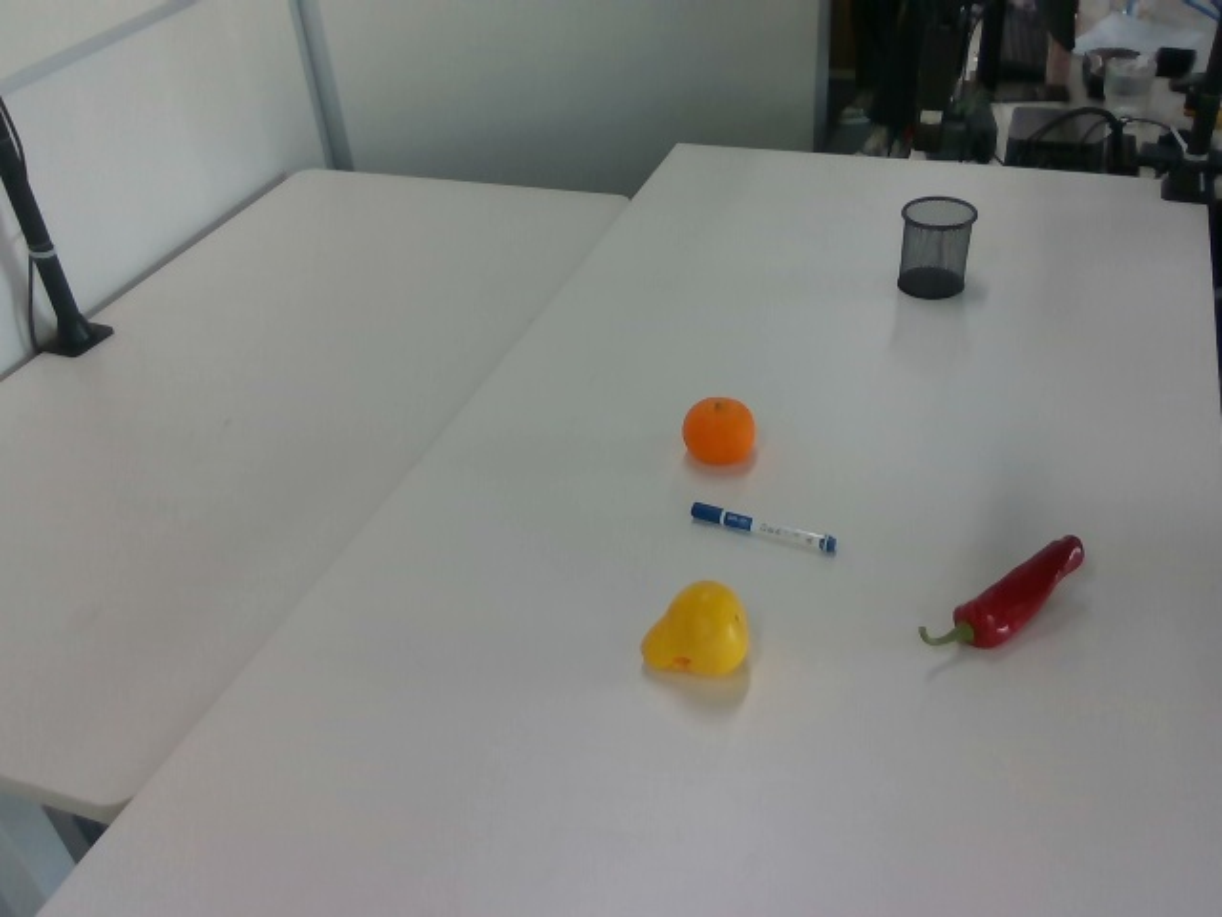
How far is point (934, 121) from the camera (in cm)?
95.3
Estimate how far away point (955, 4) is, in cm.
91.9
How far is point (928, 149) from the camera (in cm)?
97.3
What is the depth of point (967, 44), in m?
0.94
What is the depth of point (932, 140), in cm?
96.1
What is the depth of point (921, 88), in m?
0.93
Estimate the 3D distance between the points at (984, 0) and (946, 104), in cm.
8.5
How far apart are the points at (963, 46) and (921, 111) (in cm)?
5.9
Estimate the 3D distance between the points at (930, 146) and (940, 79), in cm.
5.3
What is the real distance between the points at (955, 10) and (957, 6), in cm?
0.3
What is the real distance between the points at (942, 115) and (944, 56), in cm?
5.6
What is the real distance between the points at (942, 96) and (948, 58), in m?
0.03
